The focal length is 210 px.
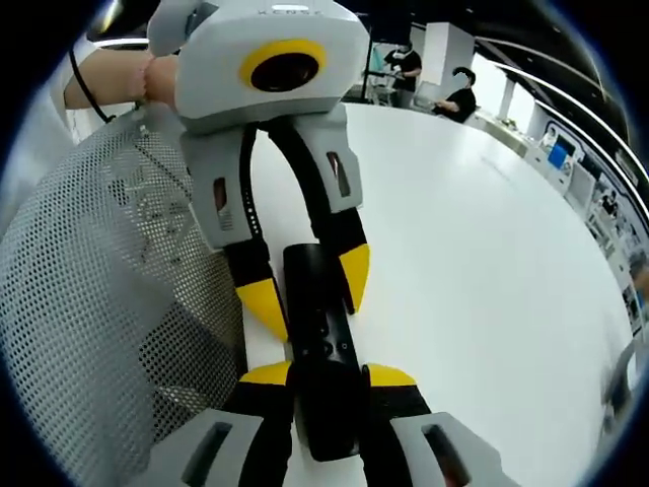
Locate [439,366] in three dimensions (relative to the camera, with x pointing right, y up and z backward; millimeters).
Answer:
(81, -76, -123)

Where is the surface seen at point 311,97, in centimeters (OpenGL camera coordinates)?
(-0.7, 7.5, -7.8)

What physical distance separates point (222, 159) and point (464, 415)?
0.713 ft

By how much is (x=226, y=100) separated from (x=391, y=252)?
170 millimetres

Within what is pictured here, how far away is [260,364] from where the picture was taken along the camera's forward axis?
0.123 metres

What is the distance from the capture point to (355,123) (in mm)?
441

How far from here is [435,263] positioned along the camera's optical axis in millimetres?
181

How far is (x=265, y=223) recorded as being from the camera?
203 mm

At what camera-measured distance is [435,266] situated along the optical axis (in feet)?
0.587

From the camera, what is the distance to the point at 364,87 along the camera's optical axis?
53.89 inches

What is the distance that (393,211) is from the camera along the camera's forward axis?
0.224 meters

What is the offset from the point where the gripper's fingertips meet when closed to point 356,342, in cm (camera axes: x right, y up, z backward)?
(0.9, 0.0, -0.8)

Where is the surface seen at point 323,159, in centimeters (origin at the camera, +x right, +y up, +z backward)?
(-0.1, 5.4, -10.6)

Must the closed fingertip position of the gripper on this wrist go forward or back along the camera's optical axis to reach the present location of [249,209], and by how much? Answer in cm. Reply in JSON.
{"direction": "back", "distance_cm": 2.4}

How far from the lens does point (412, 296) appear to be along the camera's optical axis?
0.521ft

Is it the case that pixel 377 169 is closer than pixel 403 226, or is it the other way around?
pixel 403 226

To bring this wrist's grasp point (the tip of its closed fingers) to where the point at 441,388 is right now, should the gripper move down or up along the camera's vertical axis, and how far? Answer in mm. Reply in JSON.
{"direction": "down", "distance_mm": 33}

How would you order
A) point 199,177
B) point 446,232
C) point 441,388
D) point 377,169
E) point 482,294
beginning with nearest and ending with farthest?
point 199,177
point 441,388
point 482,294
point 446,232
point 377,169

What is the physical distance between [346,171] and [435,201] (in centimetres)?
18.9

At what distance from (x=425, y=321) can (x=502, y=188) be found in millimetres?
389

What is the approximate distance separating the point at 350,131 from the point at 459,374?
1.493ft

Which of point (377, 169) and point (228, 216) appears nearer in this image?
point (228, 216)

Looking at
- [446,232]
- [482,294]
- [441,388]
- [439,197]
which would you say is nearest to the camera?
[441,388]

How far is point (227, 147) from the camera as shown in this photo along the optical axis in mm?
85

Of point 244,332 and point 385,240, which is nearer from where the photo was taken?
point 244,332

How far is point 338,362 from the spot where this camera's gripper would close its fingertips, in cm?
2.1

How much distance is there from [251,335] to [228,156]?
113 mm
